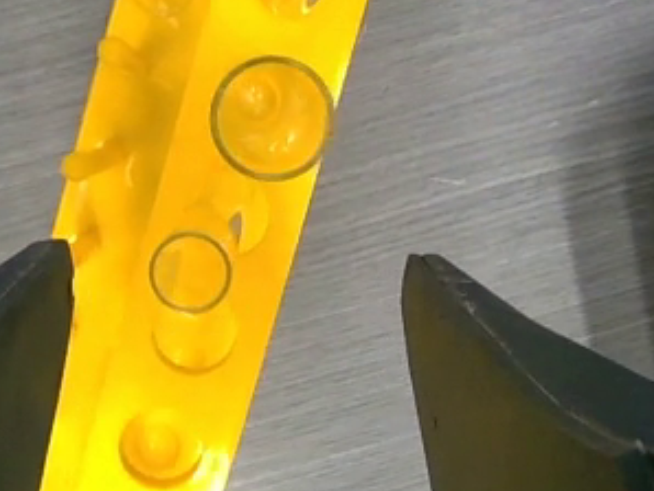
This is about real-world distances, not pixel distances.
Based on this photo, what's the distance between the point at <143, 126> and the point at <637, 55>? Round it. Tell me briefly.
About 18 cm apart.
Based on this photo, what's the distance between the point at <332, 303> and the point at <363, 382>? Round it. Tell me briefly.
About 3 cm apart.
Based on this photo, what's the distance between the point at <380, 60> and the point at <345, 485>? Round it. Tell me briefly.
About 16 cm apart.
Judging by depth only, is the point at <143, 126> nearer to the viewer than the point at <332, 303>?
yes
